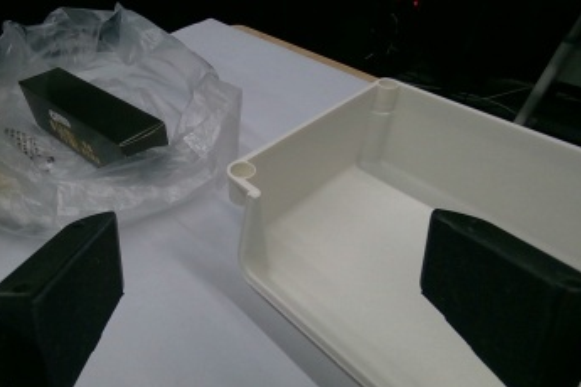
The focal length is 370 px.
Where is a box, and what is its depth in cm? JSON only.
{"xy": [91, 116], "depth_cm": 33.0}
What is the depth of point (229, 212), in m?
0.321
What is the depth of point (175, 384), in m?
0.219
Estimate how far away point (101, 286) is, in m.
0.081
